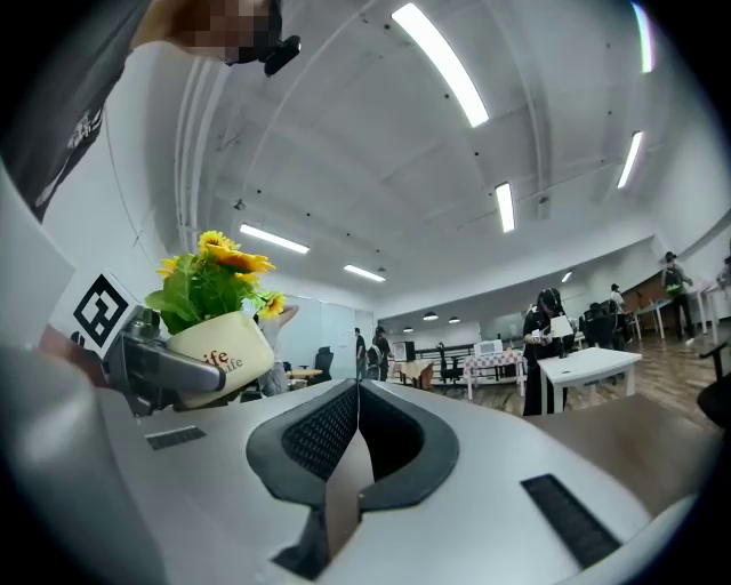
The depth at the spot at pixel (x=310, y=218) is 3.46 m.
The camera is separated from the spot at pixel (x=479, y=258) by 3.92 m.
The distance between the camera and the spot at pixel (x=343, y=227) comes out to 3.84 m.
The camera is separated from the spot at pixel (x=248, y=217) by 2.92 m.
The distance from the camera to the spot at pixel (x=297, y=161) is 2.23 m.
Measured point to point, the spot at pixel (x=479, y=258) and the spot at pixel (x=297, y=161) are 4.50 m apart.
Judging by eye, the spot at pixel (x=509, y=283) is 3.32 m from the camera.
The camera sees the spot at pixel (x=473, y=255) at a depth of 4.02 m.
